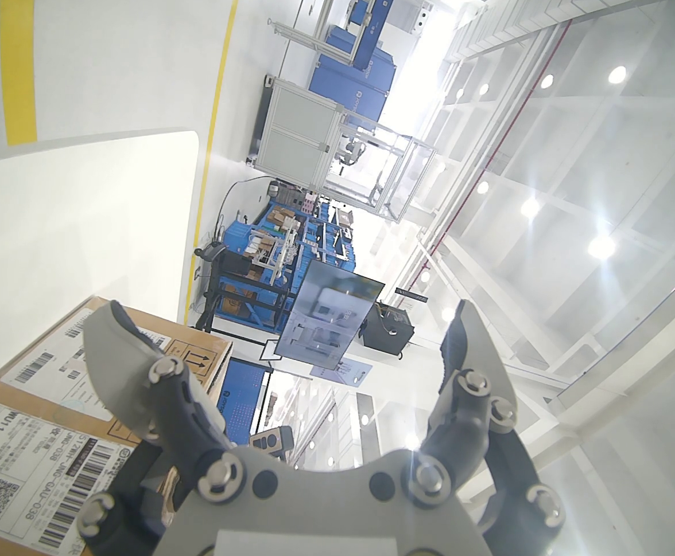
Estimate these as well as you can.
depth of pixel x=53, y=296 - 9in
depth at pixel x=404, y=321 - 163in
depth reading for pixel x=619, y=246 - 201in
